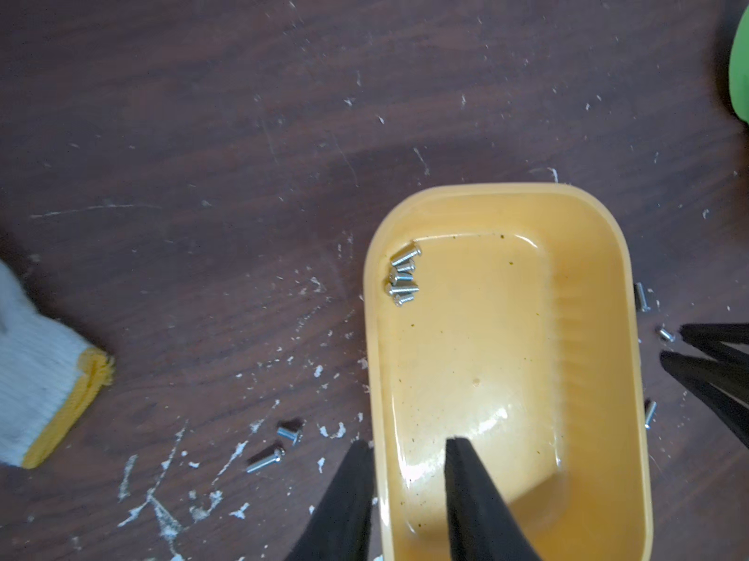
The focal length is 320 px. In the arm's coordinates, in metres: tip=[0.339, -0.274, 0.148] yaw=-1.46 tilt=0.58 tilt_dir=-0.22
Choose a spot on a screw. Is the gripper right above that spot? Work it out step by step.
Screw: pixel (275, 456)
Going straight down, the gripper lands at: (377, 393)
Offset right in the picture ≈ -0.059 m
Offset up in the picture ≈ -0.052 m
Picture right, in the arm's axes = (cos(yaw), sin(yaw)) = (cos(-1.46), sin(-1.46)) = (0.111, -0.994)
Picture up, in the arm's axes = (-sin(yaw), cos(yaw)) = (0.994, 0.111)
Move = offset right × picture right + offset up × picture up = -0.059 × (0.111, -0.994) + (-0.052) × (0.994, 0.111) = (-0.058, 0.053) m
Target = tip + move = (0.339, -0.274) + (-0.058, 0.053) = (0.281, -0.221) m
Distance to move = √((-0.058)² + 0.053²) = 0.079 m
Lined up (within 0.02 m)? 0.079 ≥ 0.02, so no
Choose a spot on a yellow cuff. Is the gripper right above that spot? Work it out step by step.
Yellow cuff: pixel (94, 363)
Going straight down, the gripper lands at: (377, 393)
Offset right in the picture ≈ -0.159 m
Offset up in the picture ≈ 0.011 m
Picture right, in the arm's axes = (cos(yaw), sin(yaw)) = (cos(-1.46), sin(-1.46)) = (0.111, -0.994)
Picture up, in the arm's axes = (-sin(yaw), cos(yaw)) = (0.994, 0.111)
Move = offset right × picture right + offset up × picture up = -0.159 × (0.111, -0.994) + 0.011 × (0.994, 0.111) = (-0.007, 0.159) m
Target = tip + move = (0.339, -0.274) + (-0.007, 0.159) = (0.332, -0.115) m
Distance to move = √((-0.007)² + 0.159²) = 0.159 m
Lined up (within 0.02 m)? 0.159 ≥ 0.02, so no
